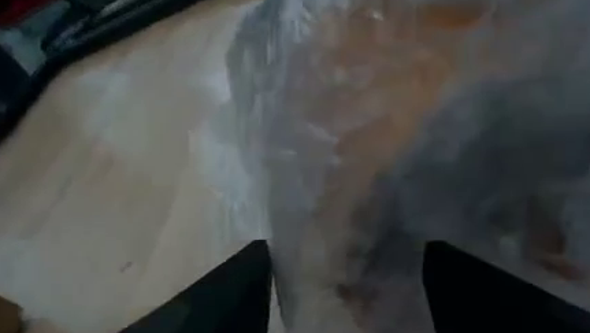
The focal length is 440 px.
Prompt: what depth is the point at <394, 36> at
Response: ~11.4 centimetres

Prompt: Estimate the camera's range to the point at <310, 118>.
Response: ~11.5 centimetres

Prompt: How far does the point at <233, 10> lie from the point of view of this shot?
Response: ~45.0 centimetres

